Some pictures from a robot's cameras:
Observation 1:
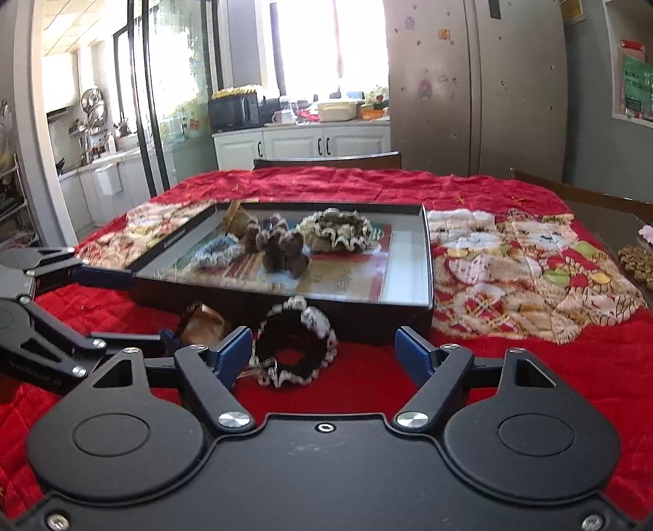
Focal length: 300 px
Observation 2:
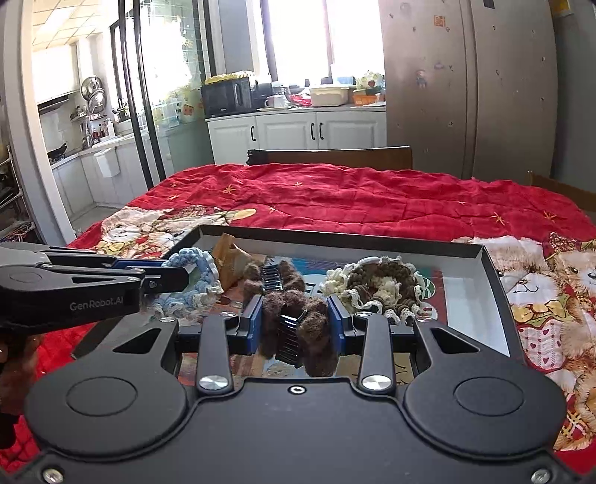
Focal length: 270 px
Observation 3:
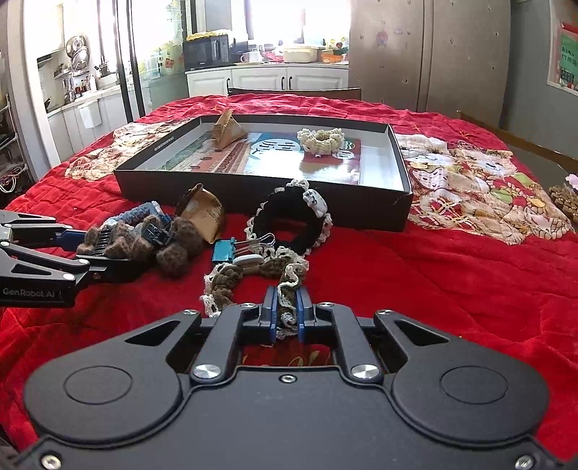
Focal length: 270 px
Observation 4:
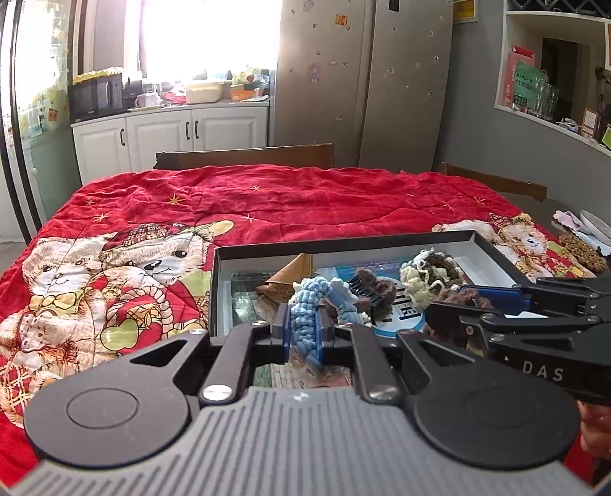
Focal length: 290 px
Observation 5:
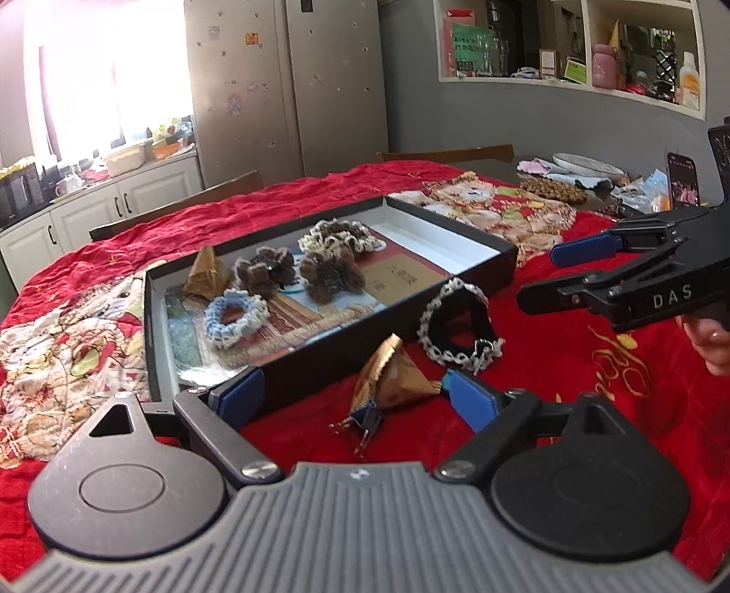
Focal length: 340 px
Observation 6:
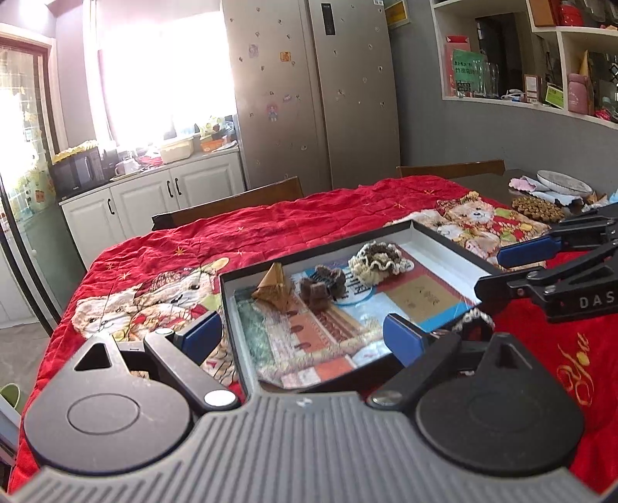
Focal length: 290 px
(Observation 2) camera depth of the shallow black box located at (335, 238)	10.8 in
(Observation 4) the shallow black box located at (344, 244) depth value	11.2 in
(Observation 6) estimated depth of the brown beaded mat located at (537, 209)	20.7 in
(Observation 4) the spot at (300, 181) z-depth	19.4 in
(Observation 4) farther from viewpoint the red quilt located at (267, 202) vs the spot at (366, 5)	the spot at (366, 5)
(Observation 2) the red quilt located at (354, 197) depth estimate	16.6 in
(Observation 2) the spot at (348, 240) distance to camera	10.7 in
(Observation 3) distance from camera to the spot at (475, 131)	19.0 in
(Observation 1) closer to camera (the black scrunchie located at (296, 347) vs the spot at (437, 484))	the spot at (437, 484)
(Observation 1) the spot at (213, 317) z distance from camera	8.9 in
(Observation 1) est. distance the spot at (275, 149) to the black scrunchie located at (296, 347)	76.5 in
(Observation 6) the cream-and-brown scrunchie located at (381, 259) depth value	15.2 in
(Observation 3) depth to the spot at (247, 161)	13.3 in
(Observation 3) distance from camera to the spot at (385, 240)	8.4 in
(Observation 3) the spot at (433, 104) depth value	46.2 in
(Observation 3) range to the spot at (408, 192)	7.9 in
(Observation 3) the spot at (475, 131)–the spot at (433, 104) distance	34.8 in
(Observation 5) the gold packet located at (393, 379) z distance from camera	7.5 in
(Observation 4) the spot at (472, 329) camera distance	5.2 in
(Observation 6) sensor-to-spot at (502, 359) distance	2.9 in
